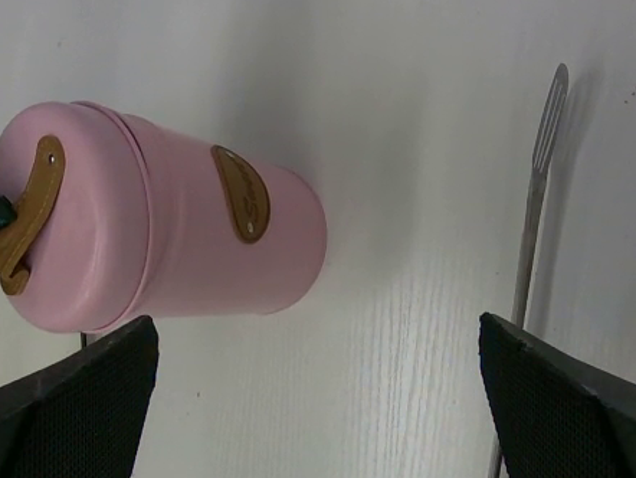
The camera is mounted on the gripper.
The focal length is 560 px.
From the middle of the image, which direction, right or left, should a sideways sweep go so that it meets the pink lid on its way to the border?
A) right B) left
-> B) left
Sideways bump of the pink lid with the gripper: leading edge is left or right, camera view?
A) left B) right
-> A) left
